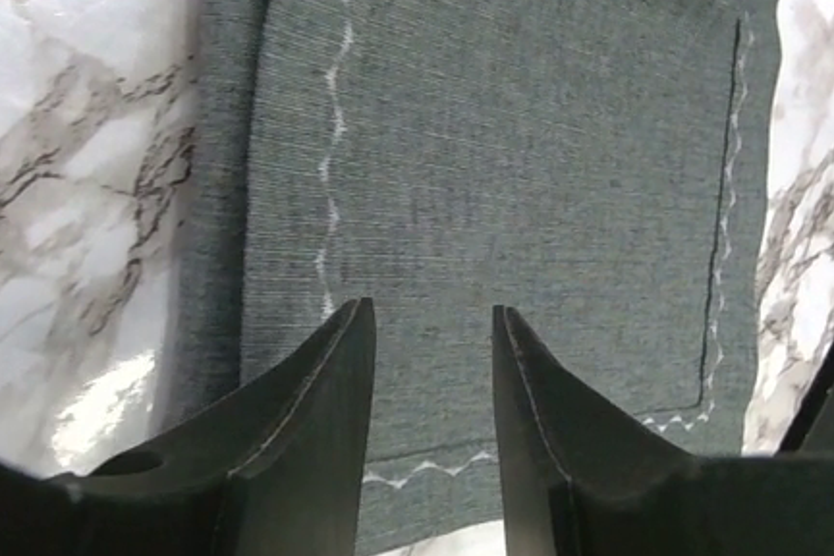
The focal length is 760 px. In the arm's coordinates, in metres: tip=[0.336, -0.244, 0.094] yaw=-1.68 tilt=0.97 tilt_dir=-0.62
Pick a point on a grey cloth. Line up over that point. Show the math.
Grey cloth: pixel (508, 64)
Where the gripper would land: (293, 282)
Error right in the picture ≈ 0.077 m
Error up in the picture ≈ 0.064 m
Picture right, in the arm's axes = (cos(yaw), sin(yaw)) = (cos(-1.68), sin(-1.68)) = (-0.109, -0.994)
Picture up, in the arm's axes = (-sin(yaw), cos(yaw)) = (0.994, -0.109)
Move = error right · picture right + error up · picture up = 0.077 · (-0.109, -0.994) + 0.064 · (0.994, -0.109) = (0.055, -0.084) m
Target = tip + move = (0.336, -0.244) + (0.055, -0.084) = (0.391, -0.328) m
Distance to move = √(0.055² + (-0.084)²) = 0.100 m
Lined up to begin with (within 0.02 m)? 0.100 ≥ 0.02, so no
